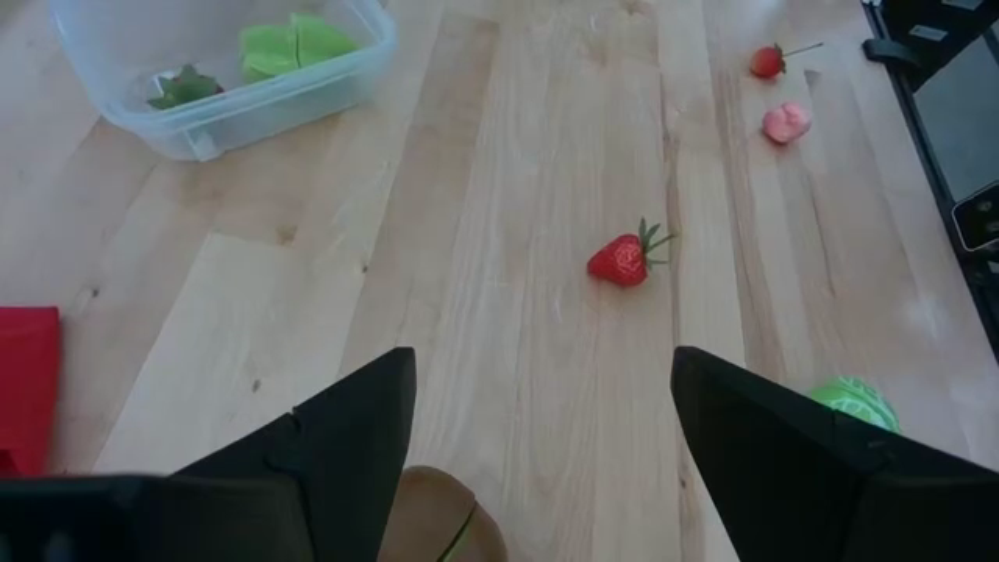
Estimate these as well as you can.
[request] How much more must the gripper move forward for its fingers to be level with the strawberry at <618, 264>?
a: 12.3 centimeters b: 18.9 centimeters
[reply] b
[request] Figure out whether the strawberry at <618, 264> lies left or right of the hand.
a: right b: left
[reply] a
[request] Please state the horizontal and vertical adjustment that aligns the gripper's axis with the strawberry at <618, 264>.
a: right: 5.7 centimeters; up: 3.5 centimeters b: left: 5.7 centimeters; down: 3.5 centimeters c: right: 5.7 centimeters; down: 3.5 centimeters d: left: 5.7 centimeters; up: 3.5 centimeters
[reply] c
